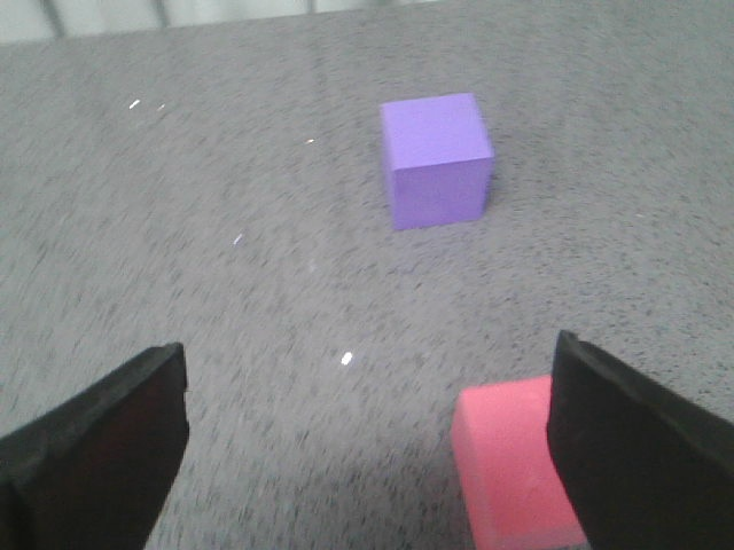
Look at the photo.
Q1. What's the camera's distance to the spot at pixel (710, 36)? Report lengths in cm.
A1. Somewhere near 49.6 cm.

Q2. I need to know if the spot at pixel (712, 368) is closer than 18 cm to the camera. True or false?
A2. False.

Q3. I'd like the distance from the camera to the spot at pixel (387, 387). Report lengths in cm.
A3. It's about 31.9 cm away.

Q4. which is deeper the spot at pixel (568, 111) or the spot at pixel (49, 325)
A4. Probably the spot at pixel (568, 111).

Q5. Camera distance of the spot at pixel (664, 280)? Report lengths in cm.
A5. Maybe 35.4 cm.

Q6. From the viewpoint of this shot, is the spot at pixel (179, 350) under 7 cm away? True or false?
A6. False.

Q7. Taking depth into account, what's the distance between the spot at pixel (387, 387) and the spot at pixel (568, 111)? Report lengths in cm.
A7. Roughly 26.8 cm.

